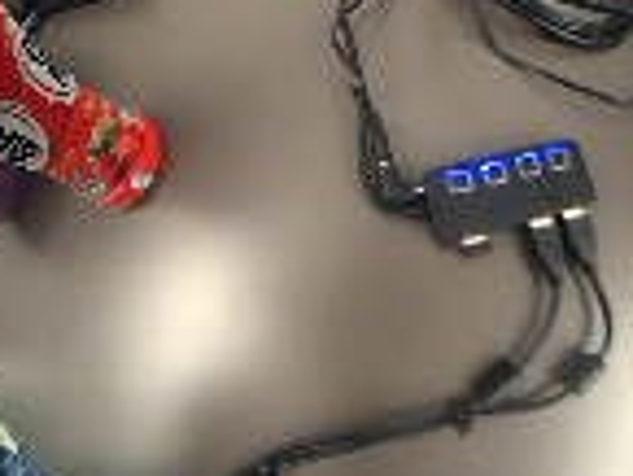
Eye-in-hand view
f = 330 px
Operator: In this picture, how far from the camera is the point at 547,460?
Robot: approx. 12.4 centimeters
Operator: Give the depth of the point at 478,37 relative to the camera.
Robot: approx. 17.0 centimeters
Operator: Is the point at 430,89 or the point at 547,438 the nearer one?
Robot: the point at 547,438
